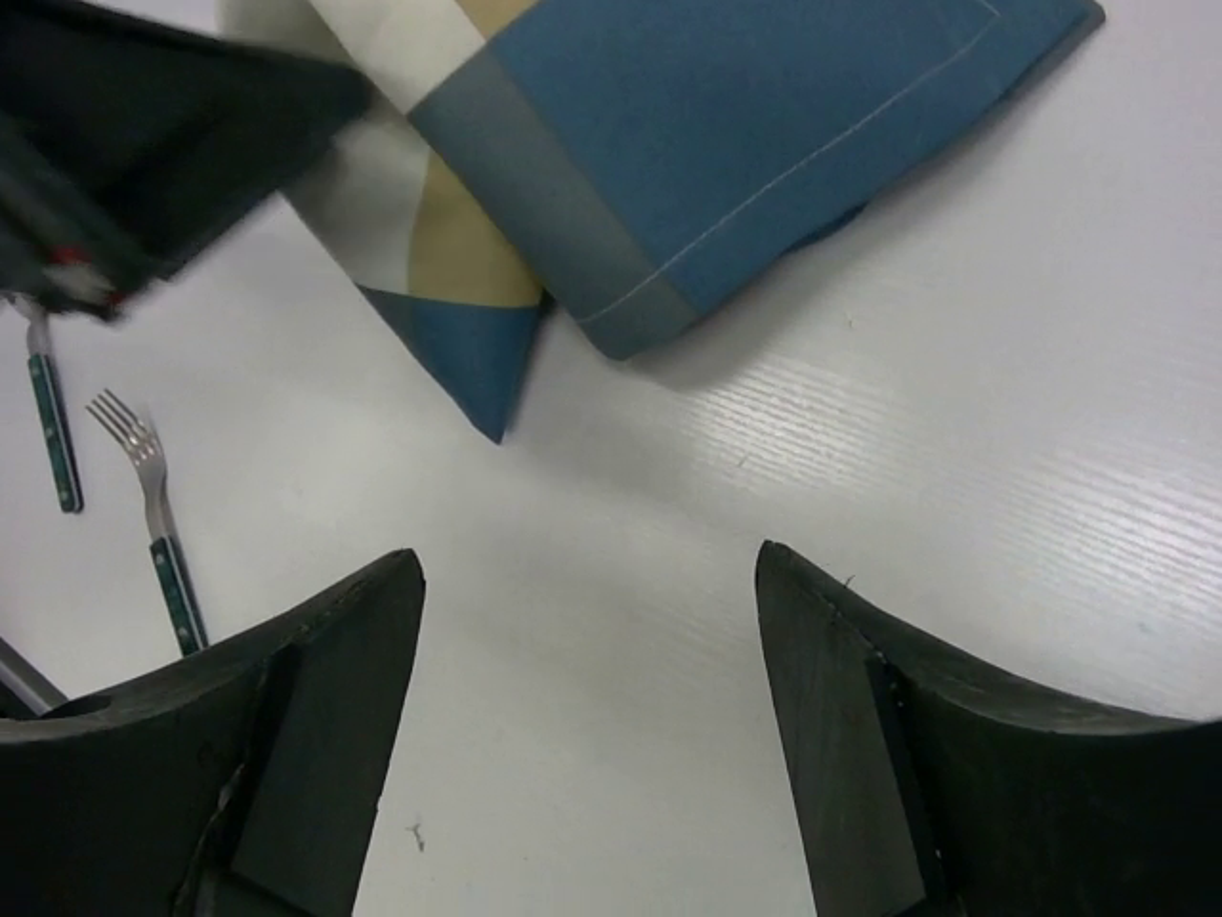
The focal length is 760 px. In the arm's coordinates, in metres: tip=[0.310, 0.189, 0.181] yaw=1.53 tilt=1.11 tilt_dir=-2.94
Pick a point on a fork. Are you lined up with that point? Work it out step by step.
Fork: at (134, 434)
Where the gripper would land if lowered vertically: (779, 579)
Offset right in the picture: about -0.378 m
Offset up in the picture: about 0.093 m
Picture right, in the arm's axes = (cos(yaw), sin(yaw)) = (cos(1.53), sin(1.53)) = (0.041, 0.999)
Picture up, in the arm's axes = (-sin(yaw), cos(yaw)) = (-0.999, 0.041)
Move = offset right * picture right + offset up * picture up = -0.378 * (0.041, 0.999) + 0.093 * (-0.999, 0.041) = (-0.108, -0.374) m
Target = tip + move = (0.310, 0.189) + (-0.108, -0.374) = (0.202, -0.185) m
Distance to move = sqrt((-0.108)^2 + (-0.374)^2) = 0.389 m
Lined up (within 0.02 m)? 0.389 >= 0.02, so no
